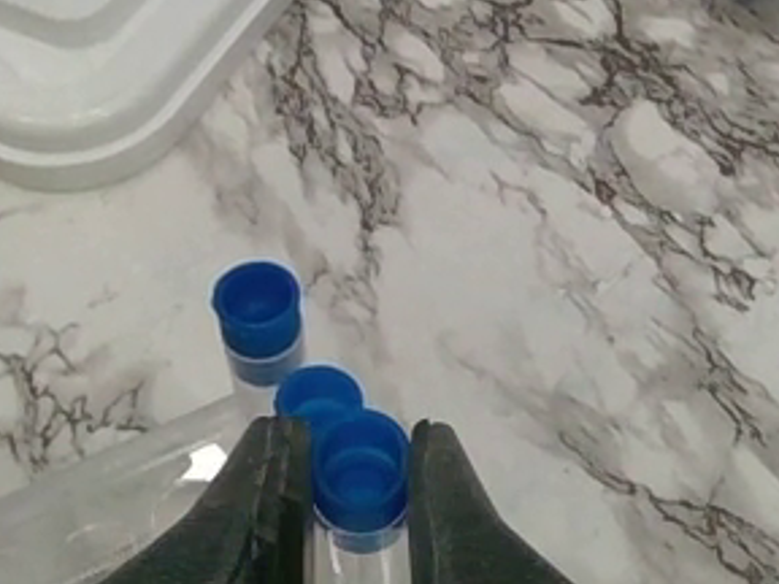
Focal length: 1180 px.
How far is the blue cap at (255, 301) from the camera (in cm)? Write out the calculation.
True size ≈ 1.4 cm
Endpoints: (253, 263), (260, 358)
Size in the image = √((260 − 253)² + (358 − 263)²) = 95 px
Distance = focal length × true size / size in the image = 1180 × 1.4 / 95 = 17.4 cm
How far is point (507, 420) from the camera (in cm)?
26.3
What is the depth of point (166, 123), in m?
0.30
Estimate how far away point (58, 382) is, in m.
0.27
